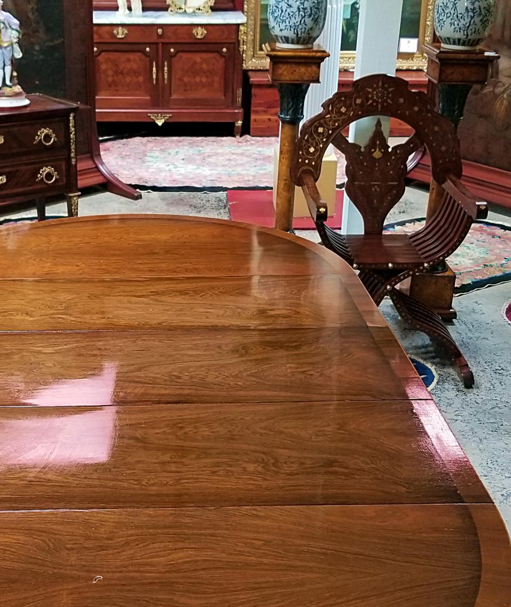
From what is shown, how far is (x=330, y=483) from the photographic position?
149 cm

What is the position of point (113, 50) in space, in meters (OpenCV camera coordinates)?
(-1.13, -2.03, 6.98)

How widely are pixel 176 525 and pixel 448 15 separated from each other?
309cm

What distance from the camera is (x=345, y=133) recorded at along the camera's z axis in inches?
142

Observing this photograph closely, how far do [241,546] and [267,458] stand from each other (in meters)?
0.24

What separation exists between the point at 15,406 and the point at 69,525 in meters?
0.39

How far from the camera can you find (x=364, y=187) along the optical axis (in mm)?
3633

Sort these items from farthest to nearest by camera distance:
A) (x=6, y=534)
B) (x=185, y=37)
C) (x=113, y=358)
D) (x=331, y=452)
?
1. (x=185, y=37)
2. (x=113, y=358)
3. (x=331, y=452)
4. (x=6, y=534)

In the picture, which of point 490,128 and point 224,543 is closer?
point 224,543

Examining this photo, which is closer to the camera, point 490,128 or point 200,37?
point 490,128

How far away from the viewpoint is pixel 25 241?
255cm

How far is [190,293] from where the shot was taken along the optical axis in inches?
87.3

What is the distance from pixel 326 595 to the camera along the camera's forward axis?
126 centimetres

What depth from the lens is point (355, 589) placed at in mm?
1269

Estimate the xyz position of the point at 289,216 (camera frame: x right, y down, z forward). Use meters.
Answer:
(0.15, -0.40, 4.04)

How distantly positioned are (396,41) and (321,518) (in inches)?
129

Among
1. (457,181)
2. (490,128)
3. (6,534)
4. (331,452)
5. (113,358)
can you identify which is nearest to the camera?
(6,534)

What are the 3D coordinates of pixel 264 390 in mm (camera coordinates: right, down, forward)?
(15, 169, 1765)

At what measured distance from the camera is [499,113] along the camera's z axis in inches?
230

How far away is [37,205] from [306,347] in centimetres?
301

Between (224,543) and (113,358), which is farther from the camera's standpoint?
(113,358)

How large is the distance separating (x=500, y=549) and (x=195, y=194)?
15.3ft

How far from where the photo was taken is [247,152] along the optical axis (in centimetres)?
693
